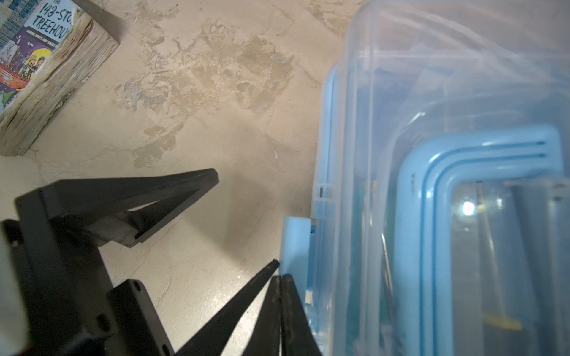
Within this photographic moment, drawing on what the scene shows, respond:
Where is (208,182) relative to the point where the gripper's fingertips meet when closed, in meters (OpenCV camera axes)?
(-0.050, -0.046, 0.047)

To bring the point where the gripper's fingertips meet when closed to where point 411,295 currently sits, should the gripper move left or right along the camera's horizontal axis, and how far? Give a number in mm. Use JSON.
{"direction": "right", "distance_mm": 47}

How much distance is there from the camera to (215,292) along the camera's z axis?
0.200 m

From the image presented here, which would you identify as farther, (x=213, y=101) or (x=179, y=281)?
(x=213, y=101)

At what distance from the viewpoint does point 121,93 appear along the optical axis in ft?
0.859

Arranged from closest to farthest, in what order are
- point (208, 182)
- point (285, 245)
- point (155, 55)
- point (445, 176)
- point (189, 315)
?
point (445, 176) → point (285, 245) → point (208, 182) → point (189, 315) → point (155, 55)

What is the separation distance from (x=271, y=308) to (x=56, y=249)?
9.3cm

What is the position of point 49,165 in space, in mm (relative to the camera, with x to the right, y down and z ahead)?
(-300, -12, 258)

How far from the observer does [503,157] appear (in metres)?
0.074

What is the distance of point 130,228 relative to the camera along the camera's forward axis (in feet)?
0.417

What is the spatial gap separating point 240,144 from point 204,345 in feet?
0.571

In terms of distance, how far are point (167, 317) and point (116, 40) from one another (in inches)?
13.44

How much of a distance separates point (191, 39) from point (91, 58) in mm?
133

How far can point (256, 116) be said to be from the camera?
0.750 ft

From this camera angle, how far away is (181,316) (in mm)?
200

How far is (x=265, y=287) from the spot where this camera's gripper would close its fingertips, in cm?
10.6

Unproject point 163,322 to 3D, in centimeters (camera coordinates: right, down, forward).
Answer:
(-11.9, 13.9, 20.1)

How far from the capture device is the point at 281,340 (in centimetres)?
6.8

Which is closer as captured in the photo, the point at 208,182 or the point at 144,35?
the point at 208,182

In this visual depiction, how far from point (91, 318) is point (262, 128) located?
18.6cm

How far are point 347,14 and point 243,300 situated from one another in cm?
28.9

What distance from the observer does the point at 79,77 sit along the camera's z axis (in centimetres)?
26.5

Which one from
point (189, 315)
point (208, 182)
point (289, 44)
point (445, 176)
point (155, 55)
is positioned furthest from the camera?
point (155, 55)

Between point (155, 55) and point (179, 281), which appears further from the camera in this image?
point (155, 55)

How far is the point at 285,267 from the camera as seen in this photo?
10.5 cm

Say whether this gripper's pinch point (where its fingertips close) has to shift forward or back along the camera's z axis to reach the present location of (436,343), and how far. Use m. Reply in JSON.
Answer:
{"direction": "back", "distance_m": 0.027}

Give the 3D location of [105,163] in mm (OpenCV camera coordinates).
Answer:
(-217, -14, 246)
